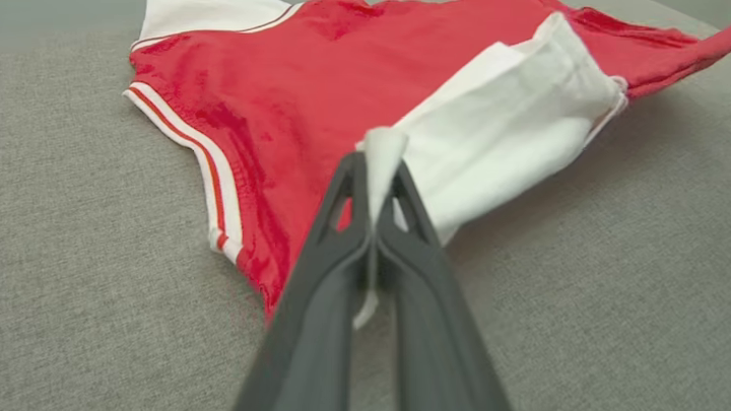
please estimate depth for pixel 111,223
In cm, please.
=> 24.2cm.
please estimate depth for pixel 437,58
In cm, please.
=> 38.9cm.
please estimate depth for pixel 666,267
In cm, please.
=> 28.6cm.
please estimate depth for pixel 602,332
In cm, please.
=> 25.3cm.
please estimate depth for pixel 567,95
In cm, please.
=> 15.0cm.
please estimate depth for pixel 139,273
In cm, please.
=> 22.8cm.
What depth does the camera see pixel 199,374 at in cm?
=> 20.4cm.
